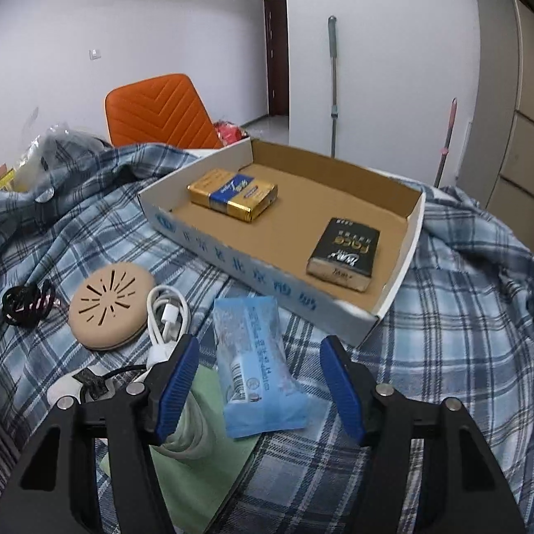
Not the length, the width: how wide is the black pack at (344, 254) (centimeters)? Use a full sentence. Width-wise, the black pack at (344, 254) comes in at 4.8 cm.
